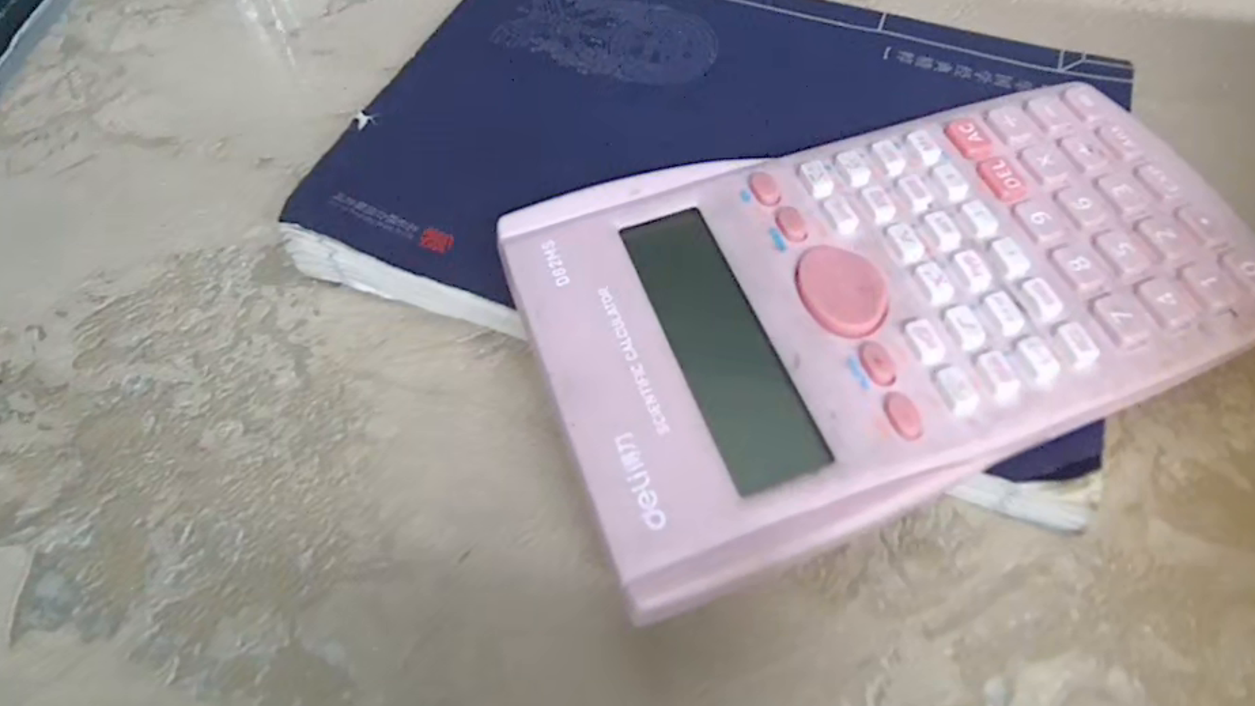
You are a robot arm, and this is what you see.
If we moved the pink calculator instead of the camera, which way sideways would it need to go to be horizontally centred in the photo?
left

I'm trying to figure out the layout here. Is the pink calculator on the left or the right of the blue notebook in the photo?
right

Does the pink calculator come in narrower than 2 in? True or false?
false

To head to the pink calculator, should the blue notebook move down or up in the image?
down

